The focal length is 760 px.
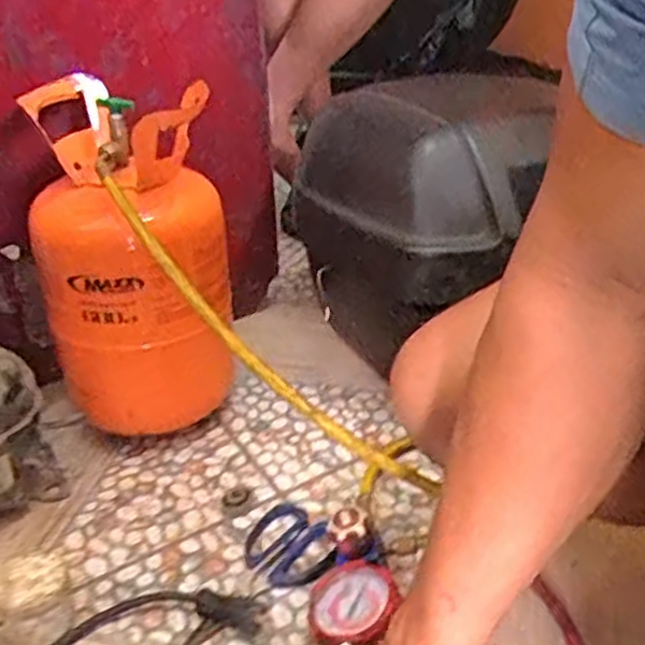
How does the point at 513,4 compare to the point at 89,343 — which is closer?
the point at 89,343

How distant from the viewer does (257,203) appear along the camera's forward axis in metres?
0.997

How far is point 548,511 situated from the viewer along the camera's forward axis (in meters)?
0.400

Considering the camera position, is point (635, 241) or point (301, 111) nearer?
point (635, 241)

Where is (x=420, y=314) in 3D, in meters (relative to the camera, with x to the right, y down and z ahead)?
(0.097, -0.008, 0.746)

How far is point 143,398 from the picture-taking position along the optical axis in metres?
0.760

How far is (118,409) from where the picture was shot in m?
0.760

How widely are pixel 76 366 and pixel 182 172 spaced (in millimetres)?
213

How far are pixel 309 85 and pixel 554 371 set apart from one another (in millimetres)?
914

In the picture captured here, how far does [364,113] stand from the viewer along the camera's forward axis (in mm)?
923

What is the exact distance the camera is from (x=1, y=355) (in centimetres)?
69.2

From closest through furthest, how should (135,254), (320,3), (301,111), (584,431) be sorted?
(584,431)
(135,254)
(320,3)
(301,111)

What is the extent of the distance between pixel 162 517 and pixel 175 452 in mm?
95

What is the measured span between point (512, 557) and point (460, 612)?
0.135 ft

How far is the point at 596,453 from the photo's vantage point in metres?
0.392

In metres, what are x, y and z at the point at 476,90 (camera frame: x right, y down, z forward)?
(0.207, -0.311, 1.009)

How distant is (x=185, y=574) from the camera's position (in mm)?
664

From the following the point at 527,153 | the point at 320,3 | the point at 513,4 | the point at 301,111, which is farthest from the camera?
the point at 513,4

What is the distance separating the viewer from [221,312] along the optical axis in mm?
782

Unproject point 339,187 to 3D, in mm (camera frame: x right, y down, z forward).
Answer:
(20, -162, 907)

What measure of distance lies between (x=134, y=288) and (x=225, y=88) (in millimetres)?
313

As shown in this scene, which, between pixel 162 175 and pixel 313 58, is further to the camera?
pixel 313 58

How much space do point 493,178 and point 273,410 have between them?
0.346 meters
